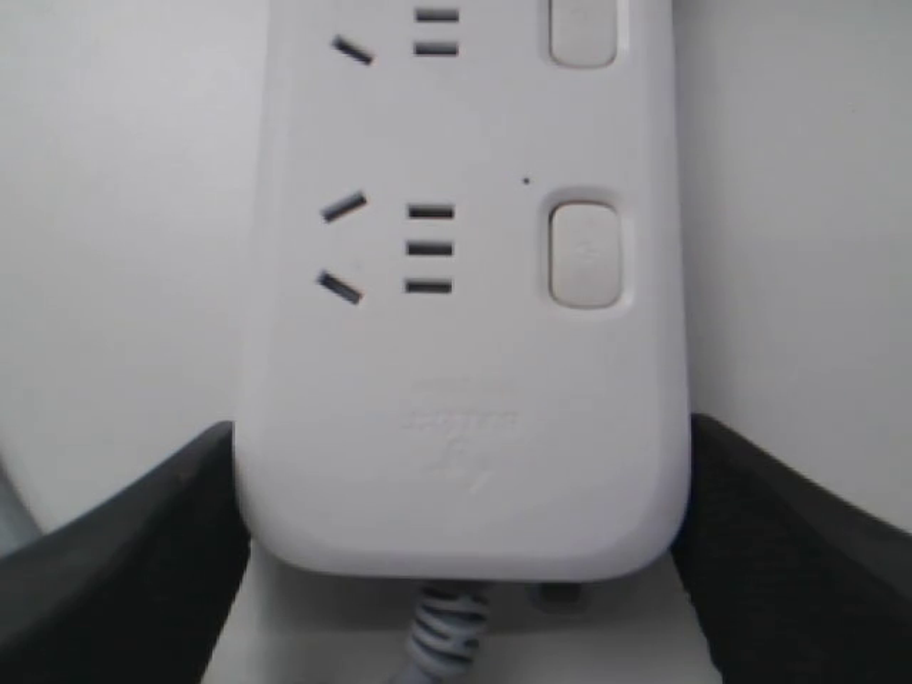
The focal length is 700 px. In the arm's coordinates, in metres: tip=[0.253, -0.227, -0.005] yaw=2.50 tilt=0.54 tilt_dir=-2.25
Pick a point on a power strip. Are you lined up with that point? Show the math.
Power strip: at (463, 406)
Spot straight below the gripper: (463, 497)
Gap right in the image ≈ 0.000 m
Gap up in the image ≈ 0.015 m
Image right, in the arm's axes = (cos(yaw), sin(yaw)) = (cos(2.50), sin(2.50)) = (-0.801, 0.598)
Image up, in the arm's axes = (-sin(yaw), cos(yaw)) = (-0.598, -0.801)
Move = gap right × image right + gap up × image up = 0.000 × (-0.801, 0.598) + 0.015 × (-0.598, -0.801) = (-0.009, -0.012) m
Target = tip + move = (0.253, -0.227) + (-0.009, -0.012) = (0.244, -0.239) m
Length of the move = √((-0.009)² + (-0.012)²) = 0.015 m
Lined up (within 0.02 m)? 0.015 < 0.02, so yes
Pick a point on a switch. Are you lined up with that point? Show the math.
Switch: at (584, 228)
Spot straight below the gripper: (463, 497)
Gap right in the image ≈ 0.019 m
Gap up in the image ≈ 0.043 m
Image right, in the arm's axes = (cos(yaw), sin(yaw)) = (cos(2.50), sin(2.50)) = (-0.801, 0.598)
Image up, in the arm's axes = (-sin(yaw), cos(yaw)) = (-0.598, -0.801)
Move = gap right × image right + gap up × image up = 0.019 × (-0.801, 0.598) + 0.043 × (-0.598, -0.801) = (-0.041, -0.023) m
Target = tip + move = (0.253, -0.227) + (-0.041, -0.023) = (0.212, -0.250) m
Length of the move = √((-0.041)² + (-0.023)²) = 0.047 m
Lined up (within 0.02 m)? 0.047 ≥ 0.02, so no
